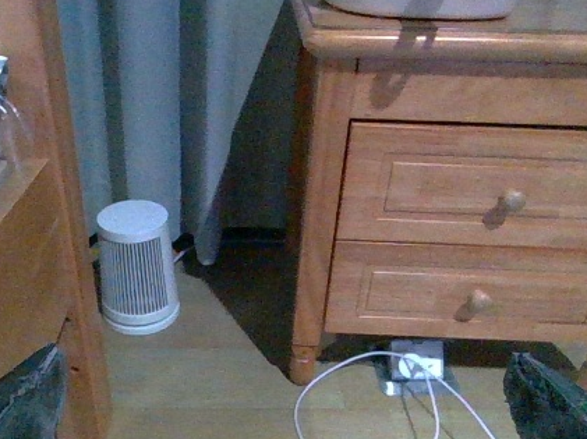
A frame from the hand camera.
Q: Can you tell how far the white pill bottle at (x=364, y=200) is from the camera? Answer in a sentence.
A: I can't spot any white pill bottle.
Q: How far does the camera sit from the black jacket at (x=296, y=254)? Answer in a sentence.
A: I'd need a view that shows the black jacket, and this one doesn't.
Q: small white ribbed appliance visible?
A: Yes.
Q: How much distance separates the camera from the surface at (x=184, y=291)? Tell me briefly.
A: Approximately 1.050 m.
